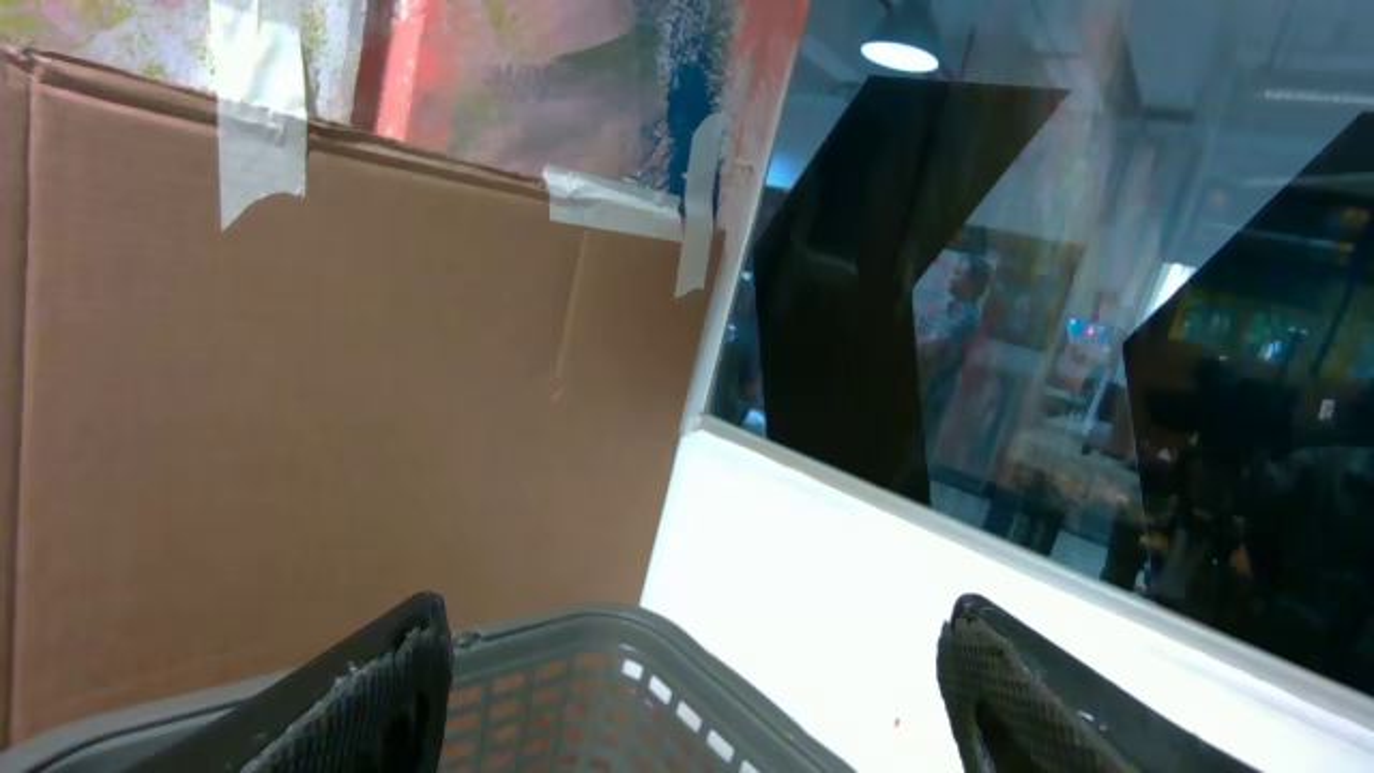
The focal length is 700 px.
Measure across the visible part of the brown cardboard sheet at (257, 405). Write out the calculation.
True span ≈ 56.6 cm
Edges: (24, 398), (678, 419)
Span in the image = √((678 - 24)² + (419 - 398)²) = 654 px
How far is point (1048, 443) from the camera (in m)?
0.668
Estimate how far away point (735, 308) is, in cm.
85.0
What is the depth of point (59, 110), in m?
0.346
